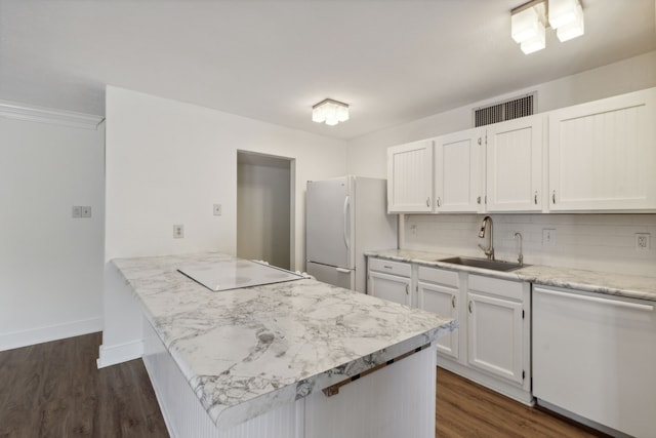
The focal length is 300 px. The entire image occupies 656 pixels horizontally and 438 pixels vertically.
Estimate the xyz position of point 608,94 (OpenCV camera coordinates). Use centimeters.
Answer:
(191, -85, 206)

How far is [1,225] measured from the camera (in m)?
2.82

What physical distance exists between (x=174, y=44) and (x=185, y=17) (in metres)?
0.31

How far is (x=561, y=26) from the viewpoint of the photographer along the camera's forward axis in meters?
1.49

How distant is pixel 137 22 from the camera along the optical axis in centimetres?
163

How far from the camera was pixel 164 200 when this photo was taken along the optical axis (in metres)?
2.67

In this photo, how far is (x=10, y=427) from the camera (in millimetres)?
1771

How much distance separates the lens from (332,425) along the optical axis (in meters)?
0.84

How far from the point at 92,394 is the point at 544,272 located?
324 cm

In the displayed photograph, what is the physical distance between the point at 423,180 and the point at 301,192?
149 centimetres

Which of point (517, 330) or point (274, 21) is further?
point (517, 330)

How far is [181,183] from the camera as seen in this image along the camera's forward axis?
2773mm

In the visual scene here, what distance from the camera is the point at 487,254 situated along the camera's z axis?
2605 millimetres

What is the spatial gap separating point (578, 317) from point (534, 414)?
0.69 meters

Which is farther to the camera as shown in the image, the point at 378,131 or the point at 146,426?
the point at 378,131

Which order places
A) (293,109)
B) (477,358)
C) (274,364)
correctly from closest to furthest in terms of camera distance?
(274,364)
(477,358)
(293,109)

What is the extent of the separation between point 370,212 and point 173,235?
6.19ft

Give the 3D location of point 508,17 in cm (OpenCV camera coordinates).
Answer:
(94, -105, 157)

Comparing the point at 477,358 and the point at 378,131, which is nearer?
the point at 477,358

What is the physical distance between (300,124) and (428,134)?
4.64 feet

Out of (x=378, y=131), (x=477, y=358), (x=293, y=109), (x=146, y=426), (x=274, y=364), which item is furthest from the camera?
(x=378, y=131)

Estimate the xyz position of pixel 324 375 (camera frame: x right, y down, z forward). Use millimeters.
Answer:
(-8, 356, 685)

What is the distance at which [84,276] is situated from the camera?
3230 millimetres
